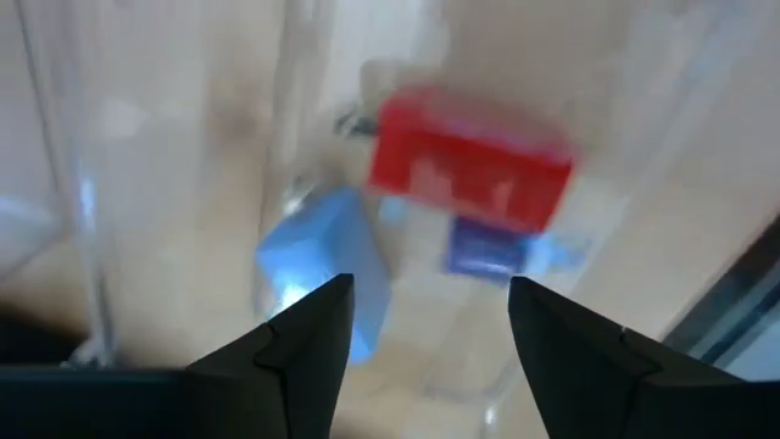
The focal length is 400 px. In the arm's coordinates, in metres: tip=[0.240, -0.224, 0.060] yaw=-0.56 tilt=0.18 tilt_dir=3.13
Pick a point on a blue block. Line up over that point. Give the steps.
Blue block: at (318, 245)
Where the gripper would land: (441, 200)
Gap right in the image ~ -0.039 m
Gap up in the image ~ 0.002 m
Image right, in the arm's axes = (cos(yaw), sin(yaw)) = (cos(-0.56), sin(-0.56)) = (0.847, -0.531)
Image up, in the arm's axes = (-sin(yaw), cos(yaw)) = (0.531, 0.847)
Move = gap right * image right + gap up * image up = -0.039 * (0.847, -0.531) + 0.002 * (0.531, 0.847) = (-0.032, 0.022) m
New position = tip + move = (0.240, -0.224) + (-0.032, 0.022) = (0.208, -0.202) m
Distance to move = sqrt((-0.032)**2 + 0.022**2) = 0.039 m
Lined up before the move (within 0.02 m)? 0.039 >= 0.02, so no
